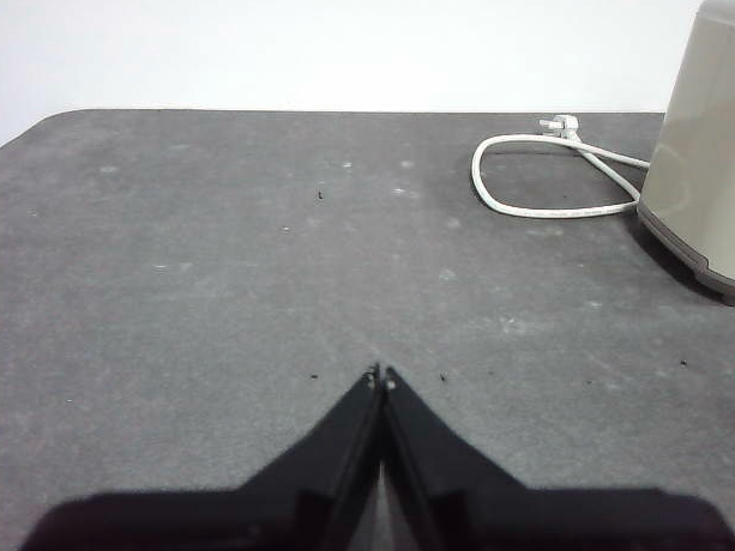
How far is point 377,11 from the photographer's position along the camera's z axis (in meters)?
0.687

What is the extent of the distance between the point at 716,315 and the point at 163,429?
34.9 centimetres

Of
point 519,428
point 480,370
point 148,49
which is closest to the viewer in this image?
point 519,428

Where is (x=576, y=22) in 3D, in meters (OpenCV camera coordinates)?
(0.273, -0.332, 0.710)

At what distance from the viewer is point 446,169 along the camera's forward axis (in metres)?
0.576

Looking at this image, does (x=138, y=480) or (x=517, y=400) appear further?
(x=517, y=400)

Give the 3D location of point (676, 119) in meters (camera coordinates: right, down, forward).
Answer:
(0.225, -0.114, 0.393)

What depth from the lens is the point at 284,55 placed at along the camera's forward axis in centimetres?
70.9

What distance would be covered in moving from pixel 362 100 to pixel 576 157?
0.297 meters

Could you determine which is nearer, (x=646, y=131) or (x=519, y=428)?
(x=519, y=428)

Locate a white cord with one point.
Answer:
(534,180)

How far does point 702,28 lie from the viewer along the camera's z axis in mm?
363

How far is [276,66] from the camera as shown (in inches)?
28.15

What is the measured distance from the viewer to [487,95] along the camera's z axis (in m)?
0.757

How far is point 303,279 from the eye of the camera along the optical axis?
0.391m

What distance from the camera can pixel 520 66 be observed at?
2.419 feet

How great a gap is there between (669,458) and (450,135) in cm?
48.4

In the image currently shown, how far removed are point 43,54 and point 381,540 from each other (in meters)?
0.724
